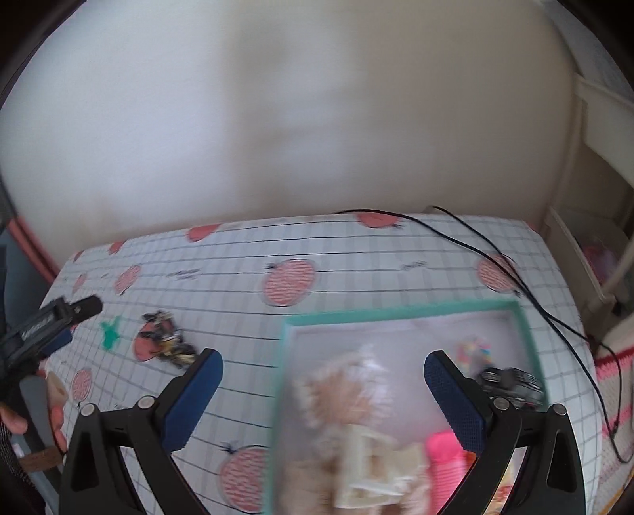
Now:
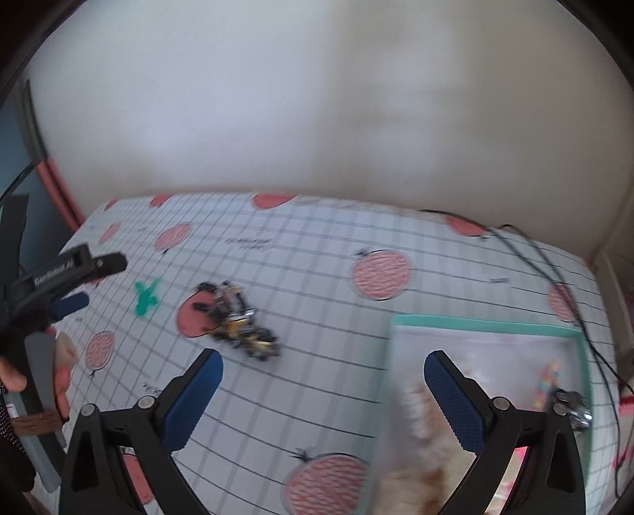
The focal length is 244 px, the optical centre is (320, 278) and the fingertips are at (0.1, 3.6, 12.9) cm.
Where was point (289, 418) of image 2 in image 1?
[215, 417]
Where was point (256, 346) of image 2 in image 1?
[182, 359]
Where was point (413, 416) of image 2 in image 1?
[304, 408]
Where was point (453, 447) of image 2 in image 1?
[343, 435]
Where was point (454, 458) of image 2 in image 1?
[346, 446]
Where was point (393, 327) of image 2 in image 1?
[286, 329]
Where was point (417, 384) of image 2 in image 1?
[308, 378]
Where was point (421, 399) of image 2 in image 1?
[310, 392]
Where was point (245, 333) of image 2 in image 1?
[174, 349]
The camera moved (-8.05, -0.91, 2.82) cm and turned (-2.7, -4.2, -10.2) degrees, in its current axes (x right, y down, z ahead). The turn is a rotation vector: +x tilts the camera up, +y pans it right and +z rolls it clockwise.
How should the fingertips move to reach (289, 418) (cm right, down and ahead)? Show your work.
Match in image 1: (215, 417)
Lens distortion: too large to triangulate
Depth by eye ≈ 17.2 cm
Right of the camera ≈ -2.5 cm
Down from the camera ≈ 11.3 cm
From the fingertips = (right, down, depth) - fingertips = (-2.5, 11.3, 17.2) - (0.1, 3.6, 12.9) = (-2.6, 7.7, 4.3) cm
Between the fingers? no
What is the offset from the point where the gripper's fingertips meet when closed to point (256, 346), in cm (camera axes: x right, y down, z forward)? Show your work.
Match in image 1: (182, 359)
Lens distortion: too large to triangulate
Depth by eye ≈ 18.2 cm
Right of the camera ≈ -5.0 cm
Down from the camera ≈ 5.4 cm
From the fingertips = (right, down, depth) - fingertips = (-5.0, 5.4, 18.2) - (0.1, 3.6, 12.9) = (-5.1, 1.8, 5.3) cm
Between the fingers? no
